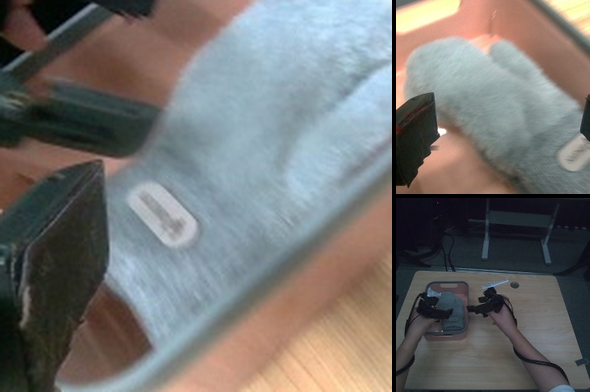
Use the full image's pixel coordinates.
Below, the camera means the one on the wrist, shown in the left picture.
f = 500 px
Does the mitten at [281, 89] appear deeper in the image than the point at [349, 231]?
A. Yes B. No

A

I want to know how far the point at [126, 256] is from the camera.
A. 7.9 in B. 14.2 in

A

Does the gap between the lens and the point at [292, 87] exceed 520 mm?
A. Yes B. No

B

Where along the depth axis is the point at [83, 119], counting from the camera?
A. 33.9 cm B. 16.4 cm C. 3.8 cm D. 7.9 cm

B

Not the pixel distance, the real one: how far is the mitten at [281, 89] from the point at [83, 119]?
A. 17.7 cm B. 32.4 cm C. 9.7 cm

C

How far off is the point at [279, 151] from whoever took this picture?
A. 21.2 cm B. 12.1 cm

A

